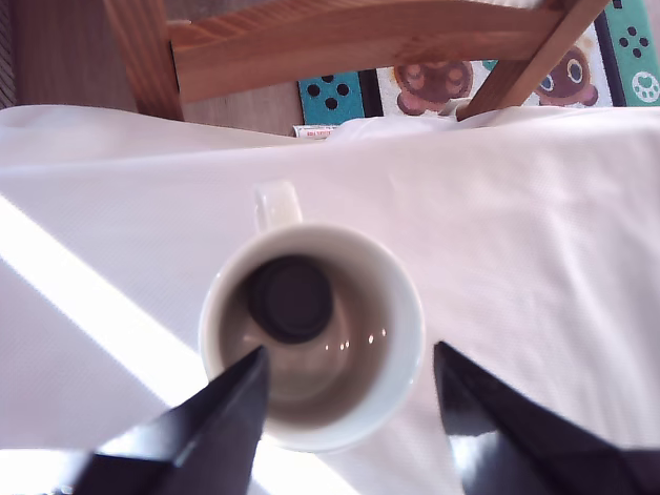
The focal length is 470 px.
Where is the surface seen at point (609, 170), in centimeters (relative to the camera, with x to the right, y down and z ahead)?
(16.4, -4.5, 28.0)

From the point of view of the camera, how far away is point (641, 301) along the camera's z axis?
27.4 cm

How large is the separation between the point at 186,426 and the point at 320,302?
0.120 m

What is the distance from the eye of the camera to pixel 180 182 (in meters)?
0.242

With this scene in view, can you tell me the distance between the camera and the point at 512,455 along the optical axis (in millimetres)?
84

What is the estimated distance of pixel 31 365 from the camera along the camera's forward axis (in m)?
0.216

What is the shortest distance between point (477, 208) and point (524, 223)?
1.14 inches

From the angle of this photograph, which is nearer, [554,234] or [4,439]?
[4,439]

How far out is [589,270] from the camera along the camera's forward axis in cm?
27.3

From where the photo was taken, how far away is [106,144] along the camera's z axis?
24.0 cm

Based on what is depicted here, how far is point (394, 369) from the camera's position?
0.179 metres

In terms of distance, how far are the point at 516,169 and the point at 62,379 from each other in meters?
0.257

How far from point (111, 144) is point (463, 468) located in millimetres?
218

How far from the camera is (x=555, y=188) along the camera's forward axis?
0.903ft

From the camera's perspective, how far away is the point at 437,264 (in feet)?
0.856

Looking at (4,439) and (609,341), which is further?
(609,341)

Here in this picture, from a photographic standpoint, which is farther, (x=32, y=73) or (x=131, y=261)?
(x=32, y=73)

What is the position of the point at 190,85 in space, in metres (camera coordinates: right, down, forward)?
(-0.077, -0.090, 0.265)

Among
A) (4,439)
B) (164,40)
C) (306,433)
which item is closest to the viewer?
(306,433)

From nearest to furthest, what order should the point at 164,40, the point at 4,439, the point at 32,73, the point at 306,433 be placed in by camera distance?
the point at 306,433 < the point at 4,439 < the point at 164,40 < the point at 32,73

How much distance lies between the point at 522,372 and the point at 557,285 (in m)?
0.053

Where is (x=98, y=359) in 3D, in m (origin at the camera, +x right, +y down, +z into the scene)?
(-0.107, 0.052, 0.222)

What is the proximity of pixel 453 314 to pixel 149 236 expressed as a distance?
16.3cm
